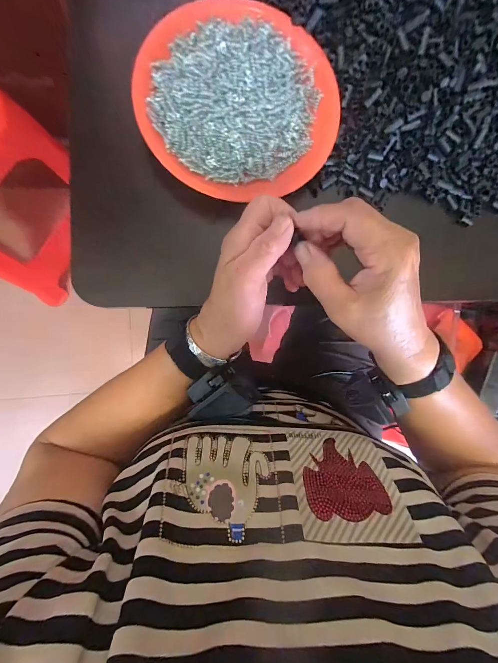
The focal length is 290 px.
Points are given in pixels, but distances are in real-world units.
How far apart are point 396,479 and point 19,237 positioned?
1261 millimetres

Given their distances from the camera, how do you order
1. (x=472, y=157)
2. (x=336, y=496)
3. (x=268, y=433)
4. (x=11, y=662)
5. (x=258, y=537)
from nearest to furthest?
(x=11, y=662) < (x=258, y=537) < (x=336, y=496) < (x=268, y=433) < (x=472, y=157)

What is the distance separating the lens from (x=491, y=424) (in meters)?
0.29

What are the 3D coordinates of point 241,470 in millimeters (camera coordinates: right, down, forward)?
(-5, 101, 210)

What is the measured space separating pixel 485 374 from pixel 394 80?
57.3 cm

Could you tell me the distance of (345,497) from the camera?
0.20 meters

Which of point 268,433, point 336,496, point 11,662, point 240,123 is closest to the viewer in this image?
point 11,662

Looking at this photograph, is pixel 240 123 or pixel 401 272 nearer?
pixel 401 272

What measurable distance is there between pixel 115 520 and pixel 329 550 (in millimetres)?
133

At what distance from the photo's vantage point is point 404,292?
19.4 cm

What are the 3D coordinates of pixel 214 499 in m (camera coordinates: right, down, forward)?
(-0.023, 0.112, 0.192)

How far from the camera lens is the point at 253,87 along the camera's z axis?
0.28 meters

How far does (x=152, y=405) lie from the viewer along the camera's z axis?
0.27 m

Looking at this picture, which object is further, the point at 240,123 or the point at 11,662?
the point at 240,123

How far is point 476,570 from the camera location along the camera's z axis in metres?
0.17

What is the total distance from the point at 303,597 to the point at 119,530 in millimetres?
110

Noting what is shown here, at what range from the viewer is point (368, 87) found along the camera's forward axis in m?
0.29

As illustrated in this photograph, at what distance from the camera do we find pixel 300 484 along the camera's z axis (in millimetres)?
207

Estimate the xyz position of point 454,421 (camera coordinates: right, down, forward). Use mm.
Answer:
(207, 91, 296)

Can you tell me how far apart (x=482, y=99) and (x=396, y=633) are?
1.447 ft

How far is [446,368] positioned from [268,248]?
0.586 feet

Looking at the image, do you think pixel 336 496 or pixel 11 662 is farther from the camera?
pixel 336 496

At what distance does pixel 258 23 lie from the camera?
11.02 inches
